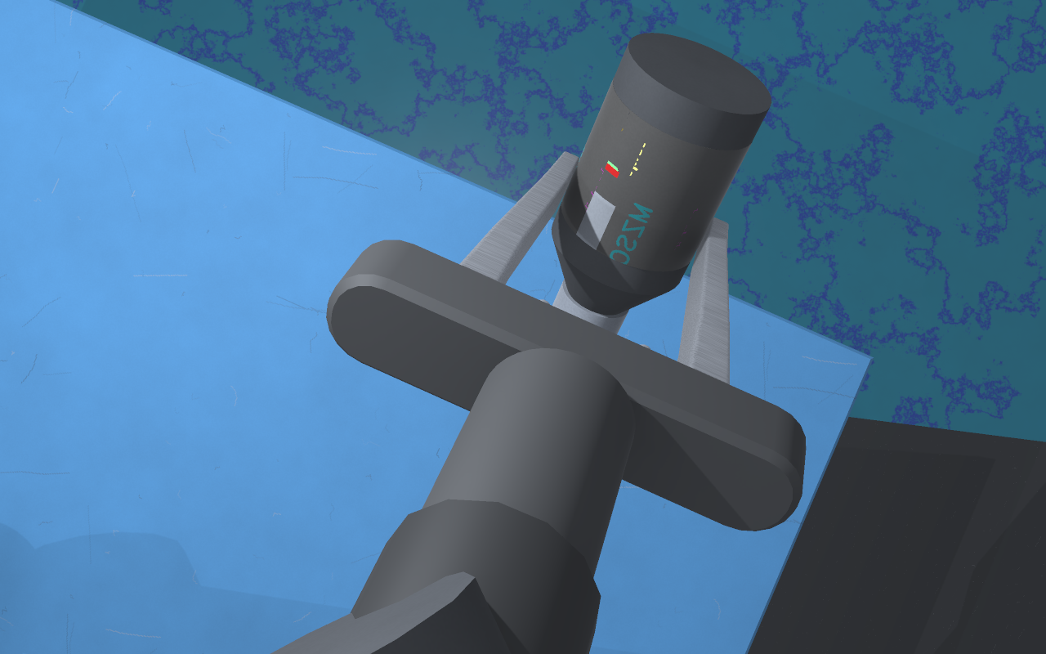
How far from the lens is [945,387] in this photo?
147.6cm

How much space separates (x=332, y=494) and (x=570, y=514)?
1.557ft

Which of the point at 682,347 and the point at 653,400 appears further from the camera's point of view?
the point at 682,347

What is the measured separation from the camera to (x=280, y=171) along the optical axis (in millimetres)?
748

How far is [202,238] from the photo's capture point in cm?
74.6

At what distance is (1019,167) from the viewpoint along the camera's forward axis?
1.49m

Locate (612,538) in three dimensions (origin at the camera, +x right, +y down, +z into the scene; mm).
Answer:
(56, 131, 739)

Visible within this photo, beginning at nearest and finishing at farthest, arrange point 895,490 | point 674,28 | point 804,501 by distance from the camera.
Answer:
point 804,501
point 895,490
point 674,28

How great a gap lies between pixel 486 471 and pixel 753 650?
1.16 meters

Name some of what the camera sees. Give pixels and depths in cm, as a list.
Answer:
- bottle [652,174]: 42.9 cm

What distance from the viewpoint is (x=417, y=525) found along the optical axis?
0.903ft

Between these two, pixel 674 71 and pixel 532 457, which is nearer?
pixel 532 457

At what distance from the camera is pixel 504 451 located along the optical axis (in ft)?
0.97

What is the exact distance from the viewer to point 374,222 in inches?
29.40

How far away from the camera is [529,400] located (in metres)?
0.32

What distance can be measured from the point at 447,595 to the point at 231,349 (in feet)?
1.79

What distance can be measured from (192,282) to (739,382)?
1.144 feet

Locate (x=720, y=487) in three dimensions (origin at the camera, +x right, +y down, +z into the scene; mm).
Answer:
(58, 47, 351)
